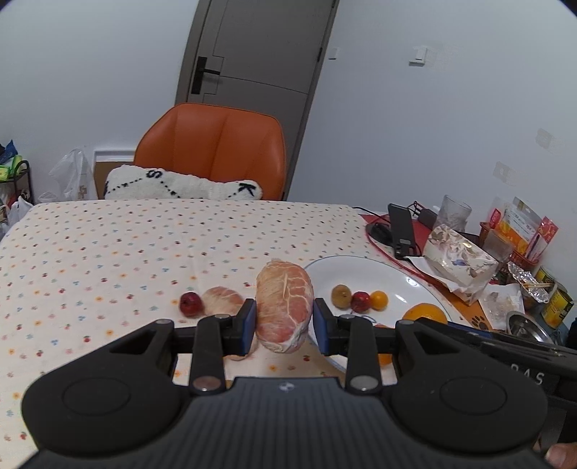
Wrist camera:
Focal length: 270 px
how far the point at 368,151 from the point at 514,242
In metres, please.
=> About 0.84m.
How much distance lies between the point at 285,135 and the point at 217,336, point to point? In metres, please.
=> About 1.82m.
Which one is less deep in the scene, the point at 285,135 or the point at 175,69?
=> The point at 175,69.
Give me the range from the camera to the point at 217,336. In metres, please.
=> About 0.09m.
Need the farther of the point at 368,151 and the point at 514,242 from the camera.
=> The point at 368,151.
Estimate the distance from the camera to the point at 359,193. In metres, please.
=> About 1.31m.
